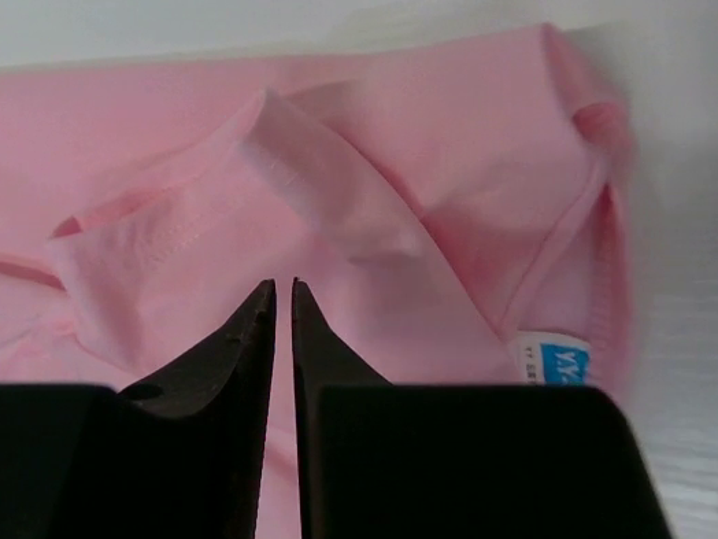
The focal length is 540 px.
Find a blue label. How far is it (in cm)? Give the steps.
Position in the image: (559, 364)
Opposite edges: (520, 358), (589, 358)
Apparent span = 589 - 520 = 69 px
Physical span ≈ 2.0 cm
Distance = focal length × physical span / apparent span = 540 × 2.0 / 69 = 15.7 cm
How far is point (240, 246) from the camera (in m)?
0.187
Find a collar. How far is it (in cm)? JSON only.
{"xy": [182, 221], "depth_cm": 19.5}
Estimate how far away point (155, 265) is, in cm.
20.2
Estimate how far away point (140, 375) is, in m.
0.213
